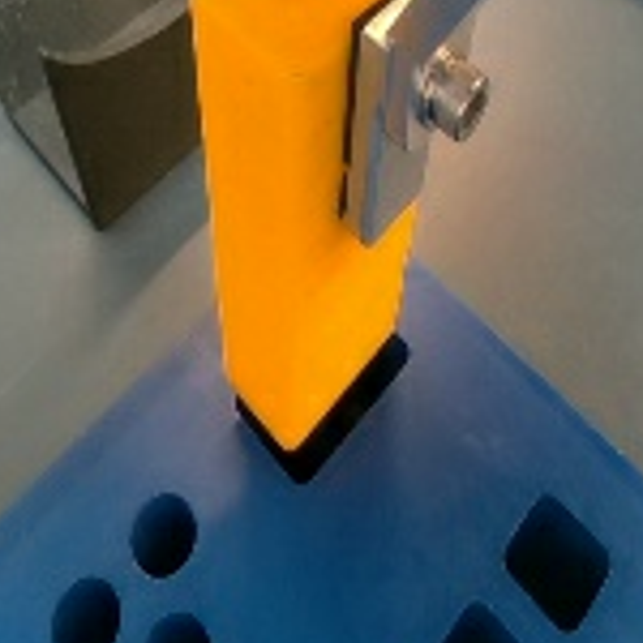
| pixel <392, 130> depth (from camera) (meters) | 0.121 |
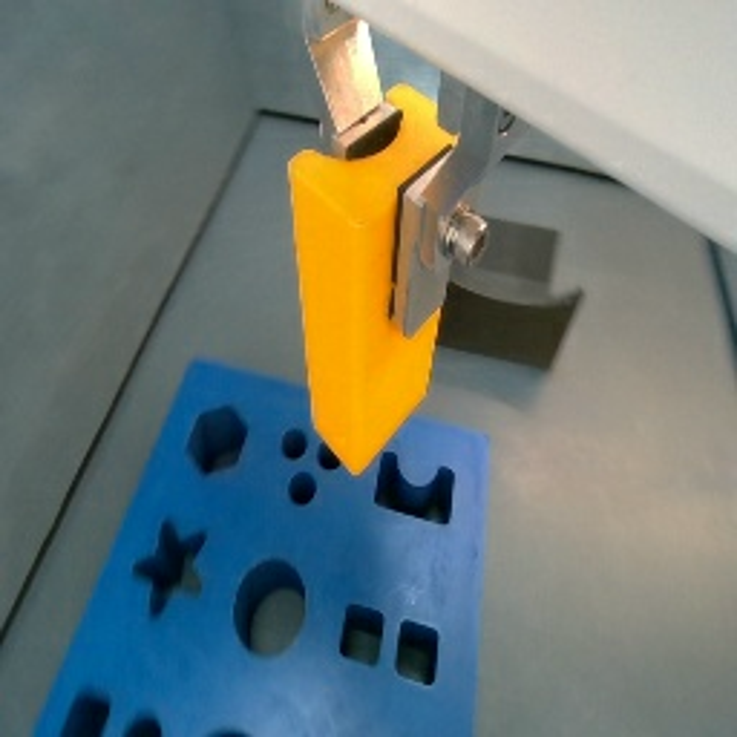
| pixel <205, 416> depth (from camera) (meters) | 0.330 |
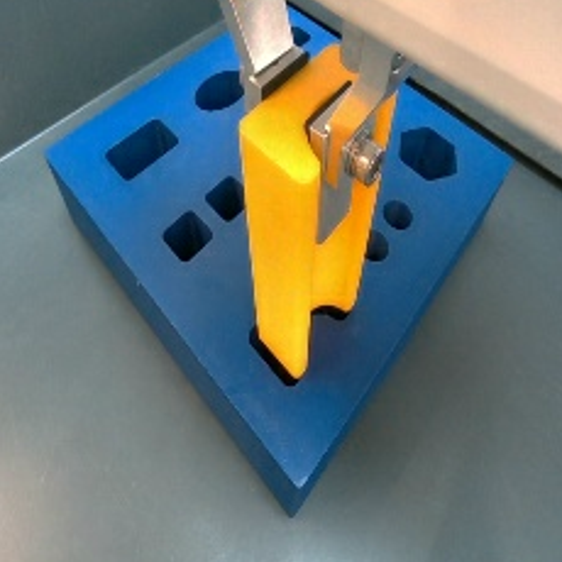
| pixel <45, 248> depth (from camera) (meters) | 0.276 |
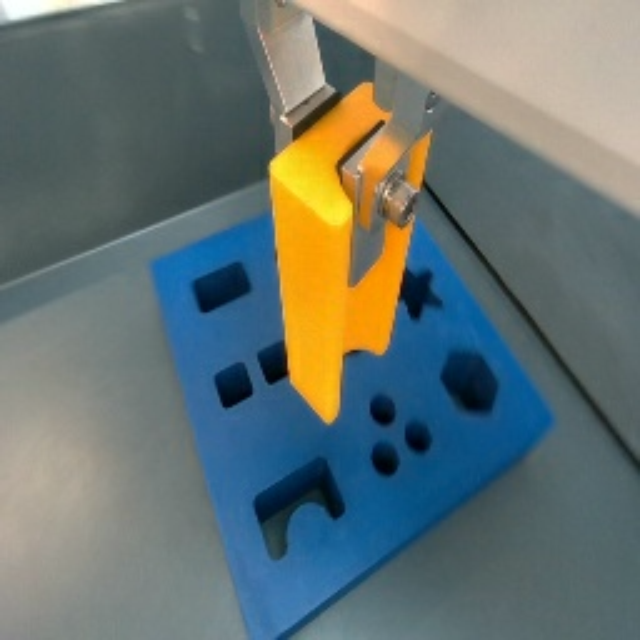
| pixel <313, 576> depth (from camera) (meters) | 0.221 |
